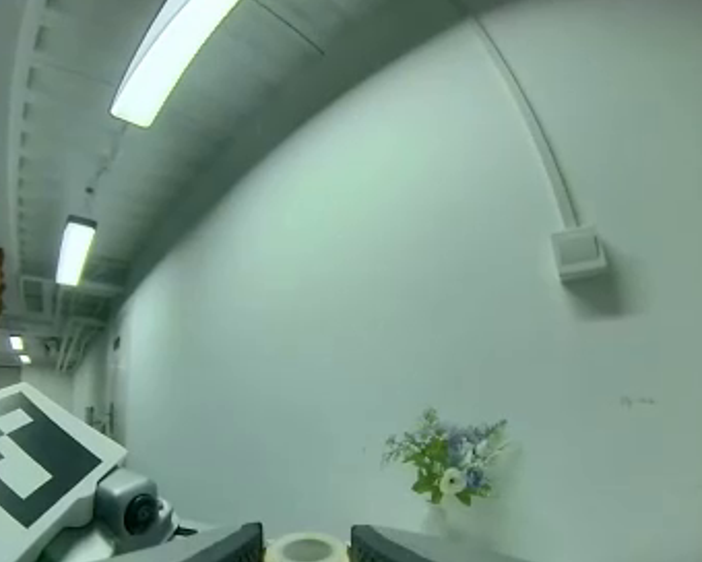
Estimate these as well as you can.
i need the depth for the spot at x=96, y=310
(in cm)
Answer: Approx. 335.6 cm
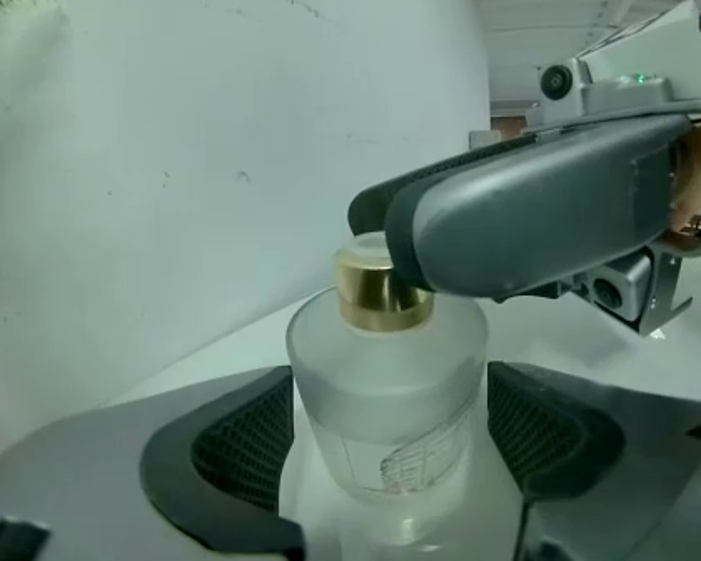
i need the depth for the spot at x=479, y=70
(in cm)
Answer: Approx. 110.8 cm
